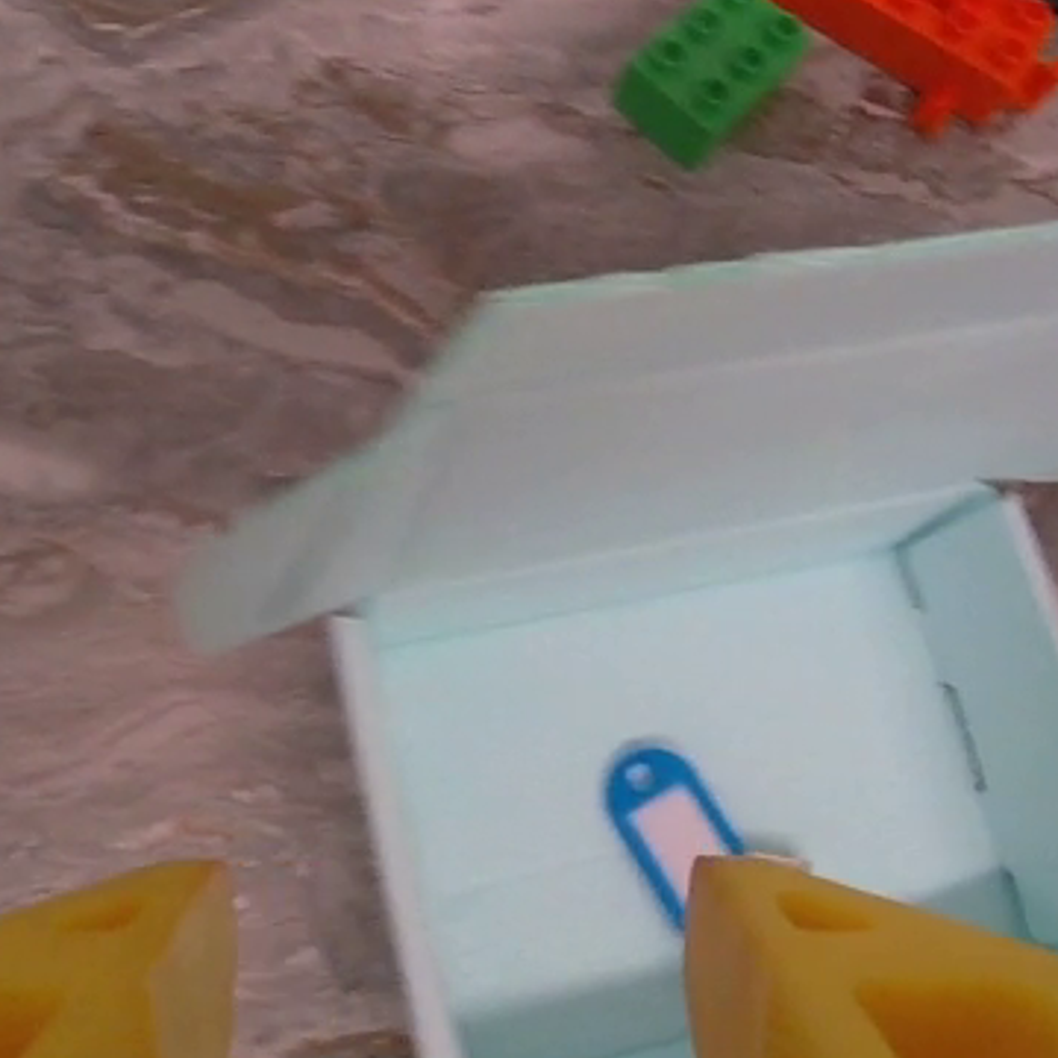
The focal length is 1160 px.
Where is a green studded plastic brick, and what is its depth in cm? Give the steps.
Position in the image: (730, 48)
Edge pixels: (645, 133), (772, 6)
Size in the image = √((772 − 645)² + (133 − 6)²) = 180 px
Physical size ≈ 5.0 cm
Depth = focal length × physical size ÷ size in the image = 1160 × 5.0 ÷ 180 = 32.2 cm
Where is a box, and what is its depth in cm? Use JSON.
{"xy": [768, 606], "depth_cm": 28.6}
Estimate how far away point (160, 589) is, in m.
0.27
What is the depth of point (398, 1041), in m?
0.24
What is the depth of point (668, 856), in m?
0.26
